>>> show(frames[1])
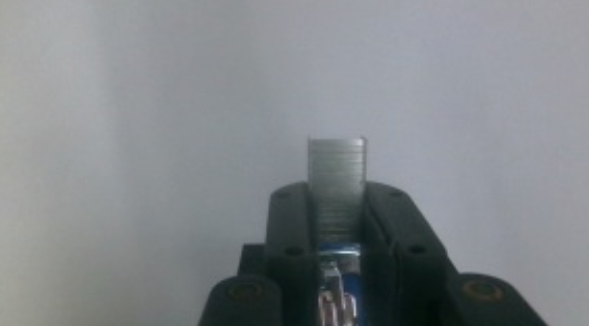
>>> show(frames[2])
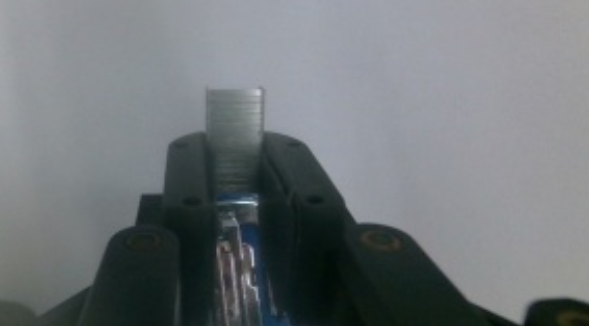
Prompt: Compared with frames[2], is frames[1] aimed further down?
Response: No.

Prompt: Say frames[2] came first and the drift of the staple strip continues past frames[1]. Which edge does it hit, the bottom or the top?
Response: The bottom.

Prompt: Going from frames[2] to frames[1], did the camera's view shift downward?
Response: No.

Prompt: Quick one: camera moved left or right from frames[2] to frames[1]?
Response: Left.

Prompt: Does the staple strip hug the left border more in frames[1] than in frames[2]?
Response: No.

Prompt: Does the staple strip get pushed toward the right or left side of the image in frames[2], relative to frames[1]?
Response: Left.

